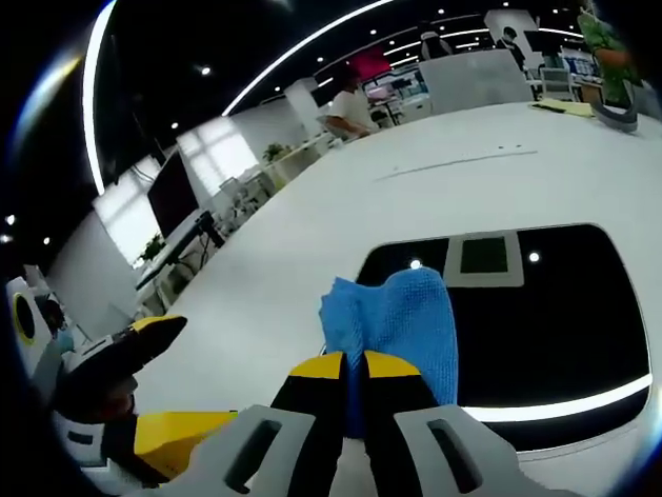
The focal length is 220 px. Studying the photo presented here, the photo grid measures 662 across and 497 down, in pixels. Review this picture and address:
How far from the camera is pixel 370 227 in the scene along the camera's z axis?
10.26 inches

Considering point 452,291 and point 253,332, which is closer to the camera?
point 452,291

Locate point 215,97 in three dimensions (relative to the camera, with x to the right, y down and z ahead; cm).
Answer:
(-244.3, -312.3, 332.1)

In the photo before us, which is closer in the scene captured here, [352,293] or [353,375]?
[353,375]

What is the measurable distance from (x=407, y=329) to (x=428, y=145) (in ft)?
1.430

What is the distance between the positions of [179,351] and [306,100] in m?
6.033

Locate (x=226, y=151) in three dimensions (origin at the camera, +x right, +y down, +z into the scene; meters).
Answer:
(-2.288, -2.118, 4.103)

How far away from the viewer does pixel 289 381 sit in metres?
0.078

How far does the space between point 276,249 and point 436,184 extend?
0.263 meters

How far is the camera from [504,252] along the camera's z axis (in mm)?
128

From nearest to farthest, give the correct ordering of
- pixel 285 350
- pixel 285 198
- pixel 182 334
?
pixel 285 350 < pixel 182 334 < pixel 285 198

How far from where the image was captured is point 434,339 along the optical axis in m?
0.100

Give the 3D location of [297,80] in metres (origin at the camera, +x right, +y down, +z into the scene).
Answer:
(-0.954, -4.401, 4.531)

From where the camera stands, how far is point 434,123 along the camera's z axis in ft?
1.885

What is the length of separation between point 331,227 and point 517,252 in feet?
0.788

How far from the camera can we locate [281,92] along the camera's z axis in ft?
15.755

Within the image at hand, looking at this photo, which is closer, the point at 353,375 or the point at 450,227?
the point at 353,375

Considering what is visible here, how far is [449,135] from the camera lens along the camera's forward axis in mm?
414

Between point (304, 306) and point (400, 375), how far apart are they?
0.455 ft

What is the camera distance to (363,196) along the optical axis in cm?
34.8

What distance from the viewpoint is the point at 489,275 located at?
0.404 feet

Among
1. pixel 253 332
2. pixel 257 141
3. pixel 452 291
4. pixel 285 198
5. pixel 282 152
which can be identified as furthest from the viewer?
pixel 257 141

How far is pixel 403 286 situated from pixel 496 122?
21.62 inches
